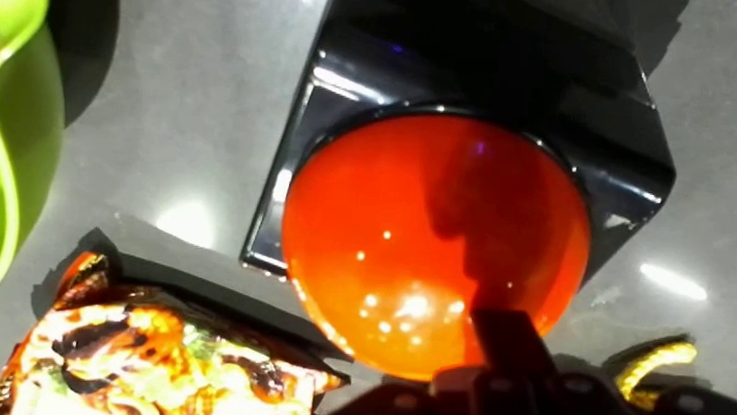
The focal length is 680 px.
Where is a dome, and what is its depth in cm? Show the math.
Position in the image: (380, 231)
Opposite edges: (301, 302), (566, 173)
Span in the image = √((566 − 301)² + (302 − 173)²) = 295 px
True span ≈ 8.2 cm
Distance from the camera = focal length × true span / span in the image = 680 × 8.2 / 295 = 18.9 cm
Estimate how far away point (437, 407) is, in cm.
12.7
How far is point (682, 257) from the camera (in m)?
0.299
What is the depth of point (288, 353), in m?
0.353
